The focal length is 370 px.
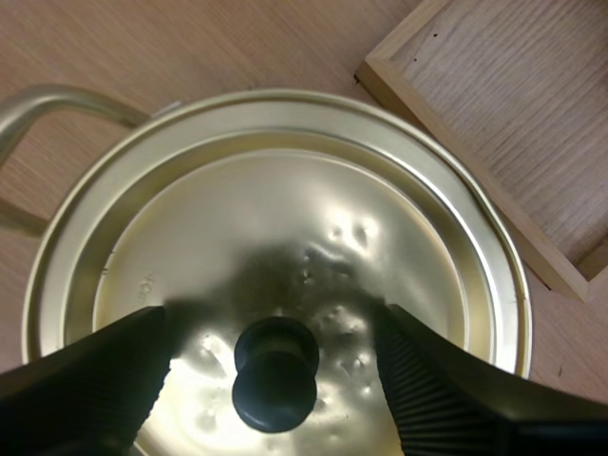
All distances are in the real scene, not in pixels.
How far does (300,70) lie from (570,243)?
0.168 m

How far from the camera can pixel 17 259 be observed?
19.4cm

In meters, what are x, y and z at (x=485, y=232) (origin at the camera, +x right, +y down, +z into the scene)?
(0.059, 0.002, 0.124)

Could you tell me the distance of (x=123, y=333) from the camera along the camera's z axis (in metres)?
0.091

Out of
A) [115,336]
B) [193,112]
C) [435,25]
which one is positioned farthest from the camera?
[435,25]

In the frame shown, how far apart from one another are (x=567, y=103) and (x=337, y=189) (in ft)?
0.475

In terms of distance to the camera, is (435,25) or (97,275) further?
(435,25)

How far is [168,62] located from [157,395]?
0.514ft

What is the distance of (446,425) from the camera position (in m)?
0.069

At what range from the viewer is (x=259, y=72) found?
188mm

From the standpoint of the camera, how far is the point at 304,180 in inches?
4.90

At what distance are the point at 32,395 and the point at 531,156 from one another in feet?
0.703

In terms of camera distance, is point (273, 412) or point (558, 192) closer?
point (273, 412)

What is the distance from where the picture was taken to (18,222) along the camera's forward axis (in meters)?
0.117

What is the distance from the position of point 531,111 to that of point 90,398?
0.214m

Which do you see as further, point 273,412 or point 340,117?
point 340,117

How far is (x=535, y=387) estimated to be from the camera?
0.063 metres

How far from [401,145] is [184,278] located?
0.084 metres

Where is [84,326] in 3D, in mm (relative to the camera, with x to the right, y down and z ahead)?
(-79, 35, 127)

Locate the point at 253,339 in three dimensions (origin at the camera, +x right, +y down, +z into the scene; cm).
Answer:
(-1.7, 3.4, 11.1)

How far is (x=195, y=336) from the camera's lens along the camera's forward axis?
125mm

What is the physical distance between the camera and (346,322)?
0.410ft

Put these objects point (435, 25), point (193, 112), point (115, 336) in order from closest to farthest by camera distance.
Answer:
point (115, 336) → point (193, 112) → point (435, 25)
